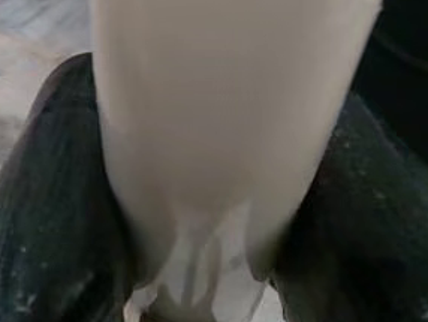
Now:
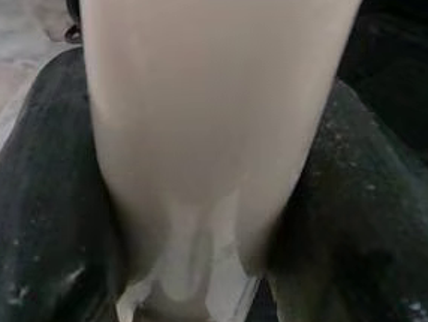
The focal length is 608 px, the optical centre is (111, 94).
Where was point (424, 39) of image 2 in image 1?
out of view
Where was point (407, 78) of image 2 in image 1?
out of view
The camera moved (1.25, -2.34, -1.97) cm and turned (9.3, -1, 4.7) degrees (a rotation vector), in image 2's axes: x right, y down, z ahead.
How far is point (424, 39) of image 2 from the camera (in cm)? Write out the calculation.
Match in image 1: out of view, so can't triangulate
Depth by eye ~ 92.4 cm
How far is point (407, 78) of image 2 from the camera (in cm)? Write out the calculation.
Match in image 1: out of view, so can't triangulate
Depth by eye ~ 87.5 cm
